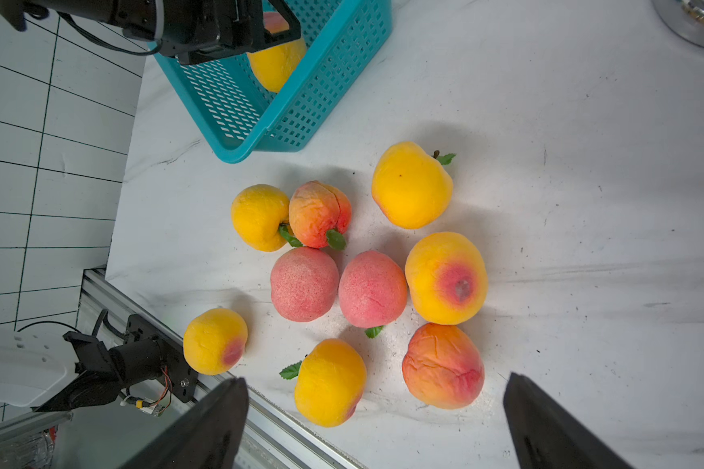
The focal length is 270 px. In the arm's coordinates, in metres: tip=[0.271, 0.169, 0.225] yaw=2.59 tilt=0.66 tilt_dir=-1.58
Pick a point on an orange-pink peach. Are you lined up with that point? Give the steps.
Orange-pink peach: pixel (443, 366)
Spot straight below the gripper: (439, 319)
Error right in the picture ≈ 0.003 m
Error up in the picture ≈ -0.036 m
Picture right, in the arm's axes = (cos(yaw), sin(yaw)) = (cos(2.59), sin(2.59)) = (-0.852, 0.524)
Picture up, in the arm's axes = (-sin(yaw), cos(yaw)) = (-0.524, -0.852)
Move = error right × picture right + error up × picture up = 0.003 × (-0.852, 0.524) + (-0.036) × (-0.524, -0.852) = (0.016, 0.032) m
Goal = tip + move = (0.271, 0.169) + (0.016, 0.032) = (0.287, 0.201) m
Distance to move = √(0.016² + 0.032²) = 0.036 m
Lined up (within 0.02 m)? 0.036 ≥ 0.02, so no
